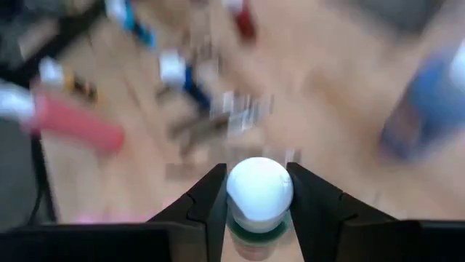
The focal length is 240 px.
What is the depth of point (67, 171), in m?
0.437
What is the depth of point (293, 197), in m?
0.089
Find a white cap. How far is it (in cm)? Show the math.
Position in the image: (259, 185)
Edges: (260, 157), (260, 232)
Span in pixels = 232 - 157 = 75 px
Real span: about 3.2 cm
Distance = focal length * real span / span in pixels = 240 * 3.2 / 75 = 10.2 cm
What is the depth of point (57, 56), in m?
0.576
